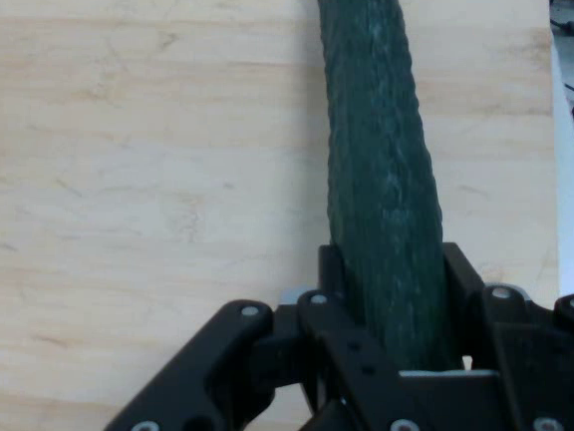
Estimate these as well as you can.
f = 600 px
1. Depth ordering question: the cucumber at pixel (x=381, y=201) in front of the spot at (x=170, y=234) relative to the camera?
Yep
2. I'd like to know which is nearer the camera: the board at pixel (x=143, y=171) or the spot at (x=452, y=340).
The spot at (x=452, y=340)
3. In this picture, how far from the camera is the spot at (x=47, y=359)? Answer in centimeters.
27.0 centimeters
4. Next: depth of the spot at (x=111, y=390) minus depth of the spot at (x=172, y=383). Answer in centimeters.
14.3 centimeters
5. Compute the norm of the vector from the board at pixel (x=143, y=171) to the cucumber at pixel (x=381, y=201). Answer in centimeters.
15.8 centimeters
